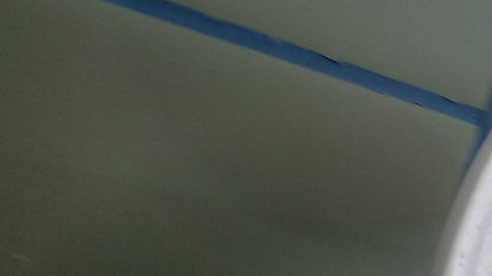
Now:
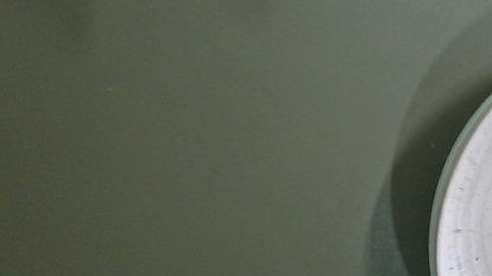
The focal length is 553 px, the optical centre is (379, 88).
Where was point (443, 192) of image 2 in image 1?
out of view
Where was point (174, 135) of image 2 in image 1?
out of view
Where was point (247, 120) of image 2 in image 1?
out of view
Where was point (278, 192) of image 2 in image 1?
out of view
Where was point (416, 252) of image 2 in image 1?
out of view
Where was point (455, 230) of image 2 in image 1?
out of view
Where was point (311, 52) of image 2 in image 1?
out of view
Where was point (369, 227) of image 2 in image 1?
out of view
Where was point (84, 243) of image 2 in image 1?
out of view
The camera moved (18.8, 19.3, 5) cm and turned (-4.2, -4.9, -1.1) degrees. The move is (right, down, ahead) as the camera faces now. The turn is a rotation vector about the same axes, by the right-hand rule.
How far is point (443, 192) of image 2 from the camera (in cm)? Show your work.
In image 1: out of view, so can't triangulate
Depth ≈ 29.9 cm
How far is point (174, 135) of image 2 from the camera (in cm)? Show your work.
In image 1: out of view, so can't triangulate
Depth ≈ 28.2 cm
